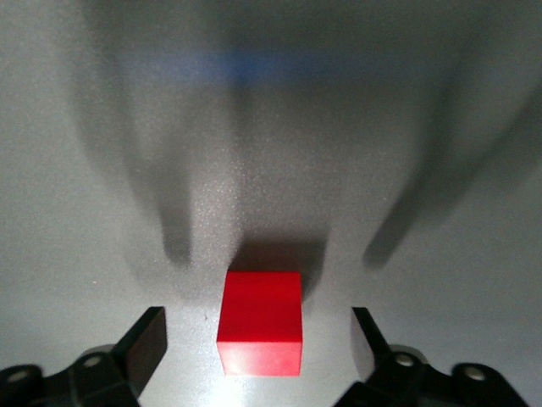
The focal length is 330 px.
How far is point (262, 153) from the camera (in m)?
0.110
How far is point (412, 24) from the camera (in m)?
0.083
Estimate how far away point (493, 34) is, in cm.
8.4
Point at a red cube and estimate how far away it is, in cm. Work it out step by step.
Position in the image: (262, 322)
Edges: (259, 375), (260, 271)
Apparent size = √((260 − 259)² + (375 − 271)²) = 104 px
Physical size ≈ 4.5 cm
Depth = focal length × physical size / apparent size = 330 × 4.5 / 104 = 14.3 cm
